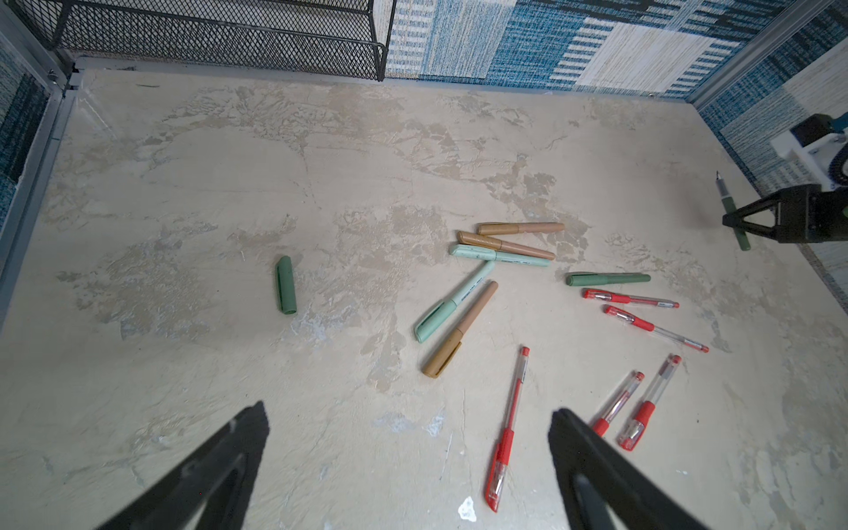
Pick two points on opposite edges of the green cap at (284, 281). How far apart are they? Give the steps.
Actual size ≈ 5.8 cm
Edge pixels: (282, 256), (287, 314)
Size in pixels = √((287 - 282)² + (314 - 256)²) = 58 px
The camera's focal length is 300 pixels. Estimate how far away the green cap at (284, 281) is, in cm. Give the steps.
Distance = focal length · actual size / size in pixels = 300 · 5.8 / 58 = 30.0 cm
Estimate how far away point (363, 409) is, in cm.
28.5
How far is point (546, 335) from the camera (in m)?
0.359
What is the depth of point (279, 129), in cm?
39.8
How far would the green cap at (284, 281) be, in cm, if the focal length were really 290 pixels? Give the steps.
Distance = focal length · actual size / size in pixels = 290 · 5.8 / 58 = 29.0 cm
